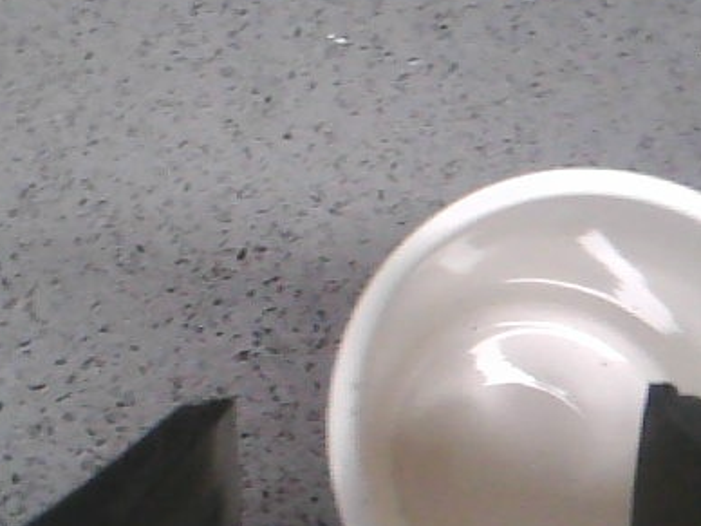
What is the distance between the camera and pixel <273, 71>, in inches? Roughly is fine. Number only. 10
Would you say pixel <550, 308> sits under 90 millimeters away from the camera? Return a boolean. false
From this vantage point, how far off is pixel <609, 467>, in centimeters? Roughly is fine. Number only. 23
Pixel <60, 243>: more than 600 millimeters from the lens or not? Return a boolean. false
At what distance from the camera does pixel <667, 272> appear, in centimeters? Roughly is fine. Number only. 17
